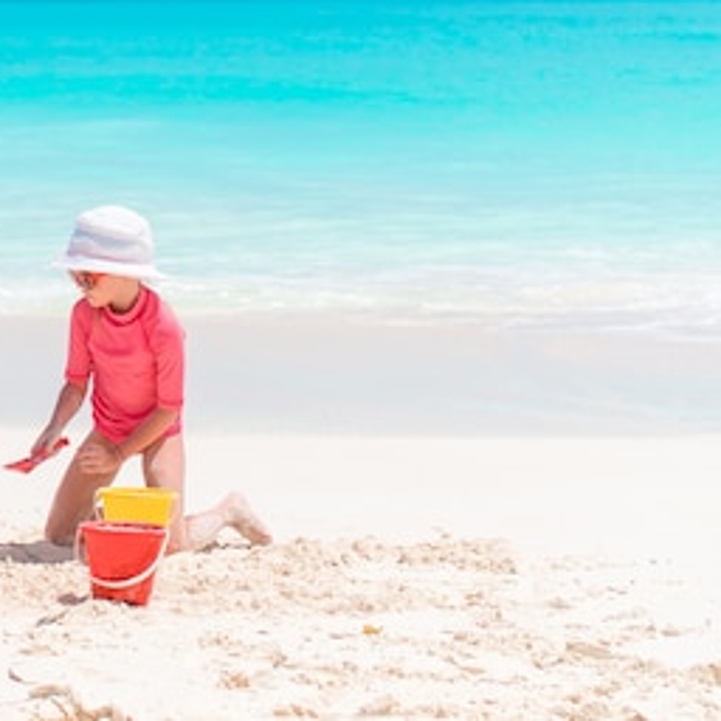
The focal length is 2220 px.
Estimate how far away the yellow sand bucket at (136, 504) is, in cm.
501.6
